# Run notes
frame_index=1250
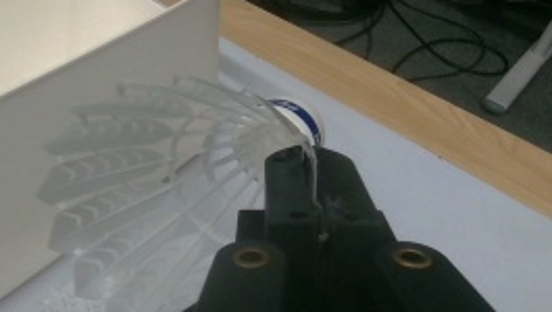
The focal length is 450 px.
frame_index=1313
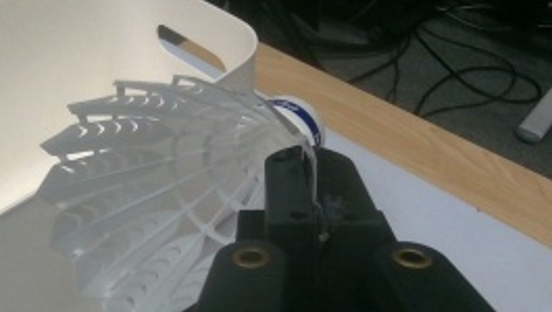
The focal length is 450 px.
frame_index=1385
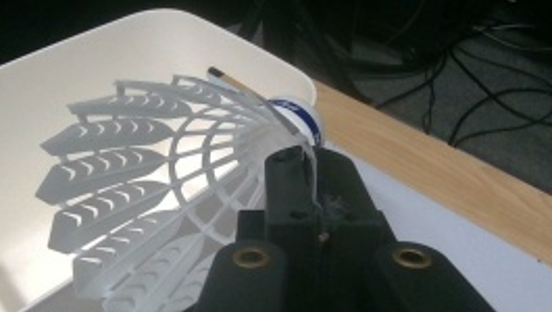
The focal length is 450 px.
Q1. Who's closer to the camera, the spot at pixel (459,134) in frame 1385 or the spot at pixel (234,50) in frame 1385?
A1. the spot at pixel (234,50) in frame 1385

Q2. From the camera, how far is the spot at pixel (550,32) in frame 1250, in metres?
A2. 1.51 m

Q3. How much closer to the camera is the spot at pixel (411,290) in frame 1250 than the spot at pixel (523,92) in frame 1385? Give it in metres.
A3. 1.50 m

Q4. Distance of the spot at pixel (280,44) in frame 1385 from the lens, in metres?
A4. 1.62 m

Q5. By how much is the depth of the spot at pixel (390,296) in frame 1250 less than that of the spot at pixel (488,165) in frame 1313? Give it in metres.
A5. 0.38 m

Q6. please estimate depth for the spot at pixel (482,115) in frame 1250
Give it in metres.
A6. 1.39 m

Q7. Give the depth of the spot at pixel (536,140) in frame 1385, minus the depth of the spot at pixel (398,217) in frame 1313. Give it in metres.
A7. 1.03 m

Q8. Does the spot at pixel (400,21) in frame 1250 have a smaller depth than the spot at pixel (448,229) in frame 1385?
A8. no

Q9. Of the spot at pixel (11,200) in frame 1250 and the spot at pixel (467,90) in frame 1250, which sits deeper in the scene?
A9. the spot at pixel (467,90) in frame 1250

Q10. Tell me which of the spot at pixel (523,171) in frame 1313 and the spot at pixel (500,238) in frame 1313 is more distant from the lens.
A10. the spot at pixel (523,171) in frame 1313

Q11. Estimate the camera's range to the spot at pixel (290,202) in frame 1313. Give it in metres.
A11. 0.09 m

